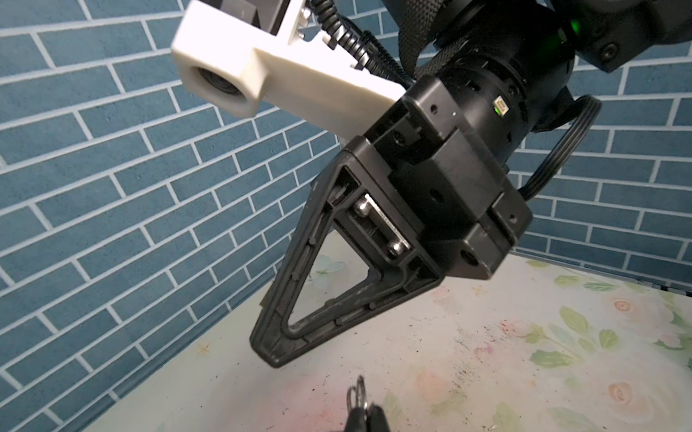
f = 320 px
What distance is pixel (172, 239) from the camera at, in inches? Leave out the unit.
22.0
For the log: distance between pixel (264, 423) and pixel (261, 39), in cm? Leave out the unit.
44.4
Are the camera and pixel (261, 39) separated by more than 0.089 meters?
yes
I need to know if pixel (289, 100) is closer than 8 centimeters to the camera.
no
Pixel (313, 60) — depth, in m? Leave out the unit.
0.128
